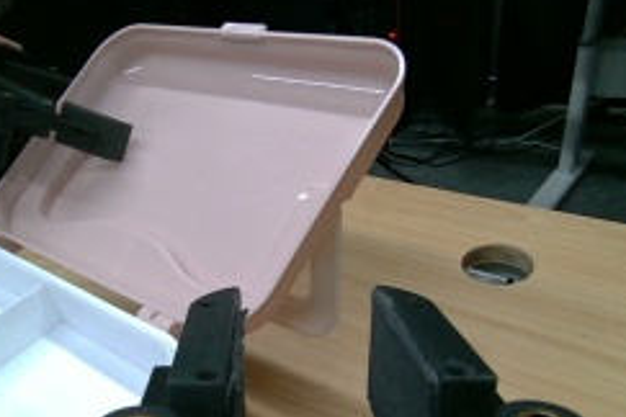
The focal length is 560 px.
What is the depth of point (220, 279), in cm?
27.4
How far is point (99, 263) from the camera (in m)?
0.308
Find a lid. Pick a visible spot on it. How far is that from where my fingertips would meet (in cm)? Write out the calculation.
Where the fingertips would meet: at (306, 325), depth ≈ 11.2 cm
Lid: at (261, 109), depth ≈ 31.4 cm
Forward = object depth - fingertip depth = 31.4 - 11.2 = 20.2 cm
Right of the fingertips ≈ -0.9 cm
Down from the fingertips ≈ -11.0 cm
Distance = √(forward² + right² + down²) = √(20.2² + (-0.9)² + (-11.0)²) = 23.0 cm
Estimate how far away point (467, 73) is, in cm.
174.3
